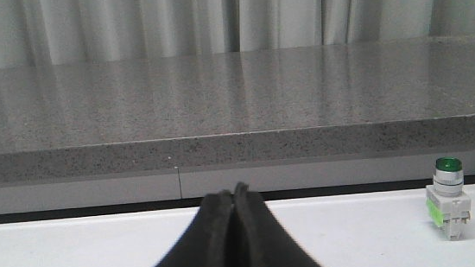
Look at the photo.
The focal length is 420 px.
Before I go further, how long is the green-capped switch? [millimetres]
approx. 84 millimetres

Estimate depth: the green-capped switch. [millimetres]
approx. 427 millimetres

